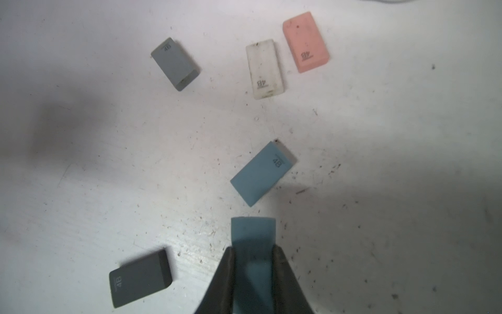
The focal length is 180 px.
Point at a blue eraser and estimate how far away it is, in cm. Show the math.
Location: (262, 174)
Opposite edges: (240, 195), (287, 148)
Apparent span = √((287 − 240)² + (195 − 148)²) = 66 px
Real span ≈ 5.1 cm
Depth = focal length × real span ÷ apparent span = 180 × 5.1 ÷ 66 = 13.9 cm
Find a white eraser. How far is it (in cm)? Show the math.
Location: (264, 68)
Opposite edges: (258, 42), (270, 96)
Apparent span = √((270 − 258)² + (96 − 42)²) = 55 px
Real span ≈ 4.7 cm
Depth = focal length × real span ÷ apparent span = 180 × 4.7 ÷ 55 = 15.4 cm
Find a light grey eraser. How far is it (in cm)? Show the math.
Location: (175, 63)
Opposite edges: (159, 45), (191, 82)
Apparent span = √((191 − 159)² + (82 − 45)²) = 49 px
Real span ≈ 4.7 cm
Depth = focal length × real span ÷ apparent span = 180 × 4.7 ÷ 49 = 17.3 cm
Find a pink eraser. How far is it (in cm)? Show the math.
Location: (305, 42)
Opposite edges: (295, 16), (315, 67)
Apparent span = √((315 − 295)² + (67 − 16)²) = 55 px
Real span ≈ 4.6 cm
Depth = focal length × real span ÷ apparent span = 180 × 4.6 ÷ 55 = 15.1 cm
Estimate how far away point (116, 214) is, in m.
0.155
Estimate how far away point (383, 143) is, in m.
0.135
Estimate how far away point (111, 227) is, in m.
0.154
